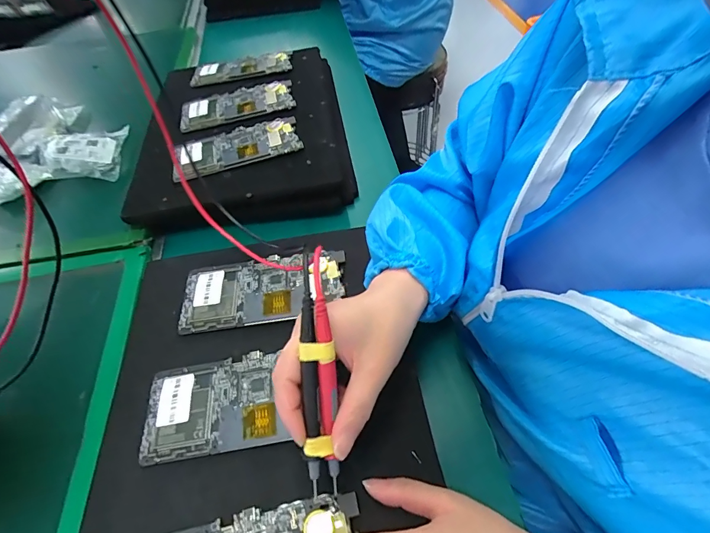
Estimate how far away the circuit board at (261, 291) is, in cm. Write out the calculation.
Edges: (182, 305), (342, 282)
Actual size ~ 15.5 cm
Size in the image = sqrt((342 - 182)**2 + (305 - 282)**2) = 162 px
Focal length ~ 390 px
Distance = focal length * actual size / size in the image = 390 * 15.5 / 162 = 37.3 cm
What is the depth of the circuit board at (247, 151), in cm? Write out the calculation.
Edges: (180, 163), (295, 131)
Actual size ~ 14.9 cm
Size in the image = sqrt((295 - 180)**2 + (163 - 131)**2) = 119 px
Distance = focal length * actual size / size in the image = 390 * 14.9 / 119 = 48.8 cm
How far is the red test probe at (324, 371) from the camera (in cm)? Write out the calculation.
Edges: (319, 246), (333, 492)
Actual size ~ 14.7 cm
Size in the image = sqrt((333 - 319)**2 + (492 - 246)**2) = 246 px
Distance = focal length * actual size / size in the image = 390 * 14.7 / 246 = 23.3 cm
